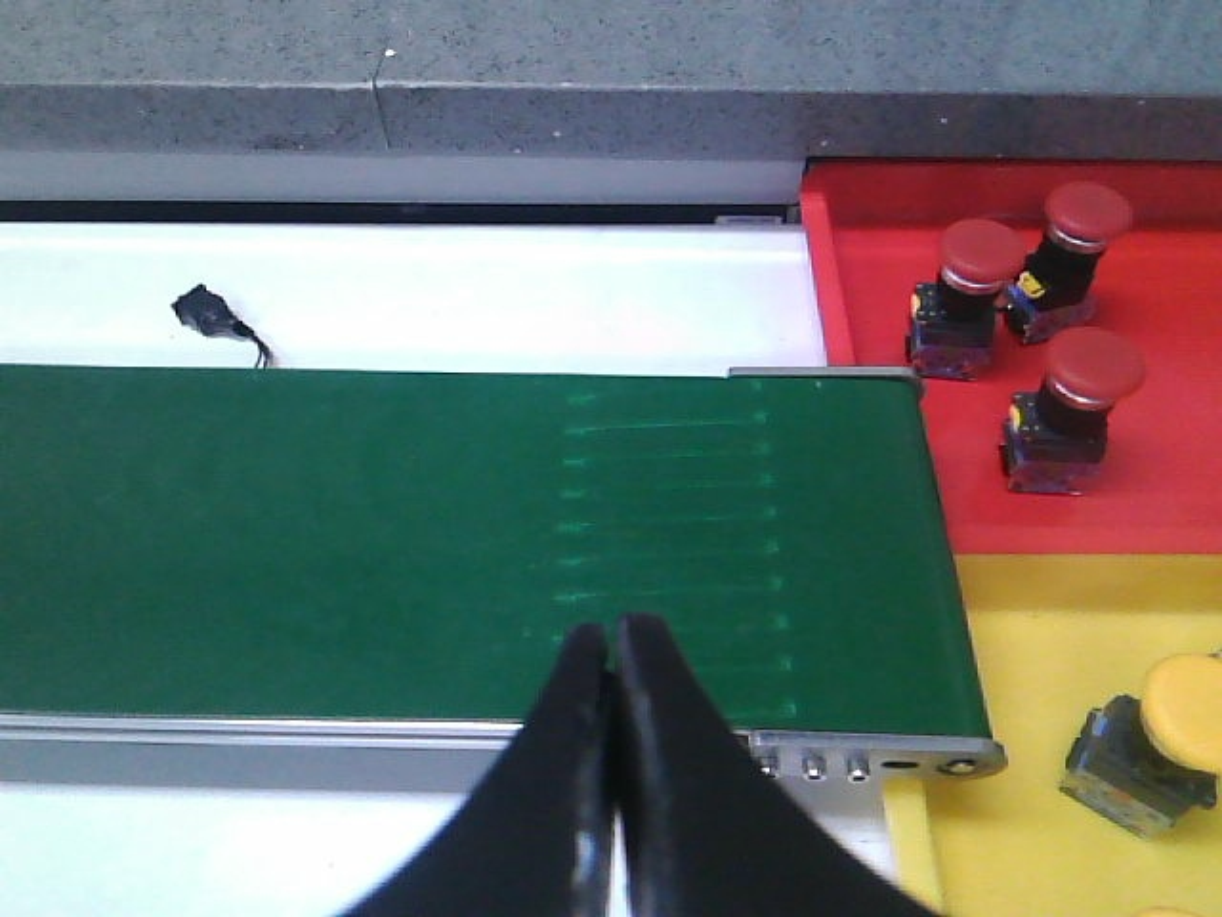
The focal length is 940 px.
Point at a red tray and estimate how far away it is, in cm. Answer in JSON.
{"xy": [875, 218], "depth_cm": 53.6}
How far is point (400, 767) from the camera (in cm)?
33.1
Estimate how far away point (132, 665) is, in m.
0.315
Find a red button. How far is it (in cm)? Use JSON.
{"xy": [1089, 211], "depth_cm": 43.4}
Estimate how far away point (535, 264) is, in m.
0.533
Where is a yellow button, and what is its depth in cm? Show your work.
Pixel: (1180, 696)
Edges: (1180, 656), (1180, 763)
Apparent size = 763 - 656 = 107 px
Real size ≈ 3.4 cm
Distance from the camera = focal length × real size / apparent size = 940 × 3.4 / 107 = 29.9 cm
